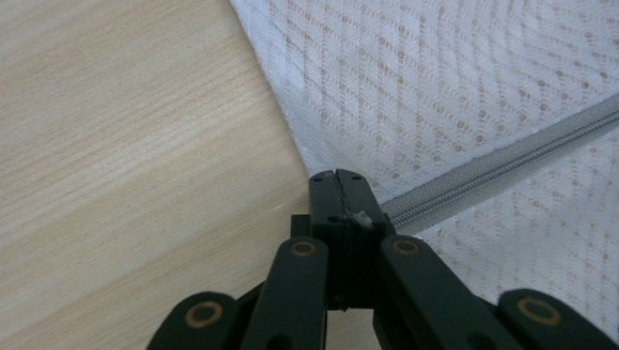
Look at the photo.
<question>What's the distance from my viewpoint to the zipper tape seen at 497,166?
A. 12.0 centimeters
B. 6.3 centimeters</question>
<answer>A</answer>
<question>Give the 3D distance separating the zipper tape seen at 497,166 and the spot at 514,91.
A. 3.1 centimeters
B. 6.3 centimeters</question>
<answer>A</answer>
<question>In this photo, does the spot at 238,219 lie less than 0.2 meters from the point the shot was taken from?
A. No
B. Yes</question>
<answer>B</answer>
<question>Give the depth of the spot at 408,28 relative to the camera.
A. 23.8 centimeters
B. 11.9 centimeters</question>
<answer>B</answer>
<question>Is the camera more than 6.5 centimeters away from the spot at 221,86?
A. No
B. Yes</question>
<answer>B</answer>
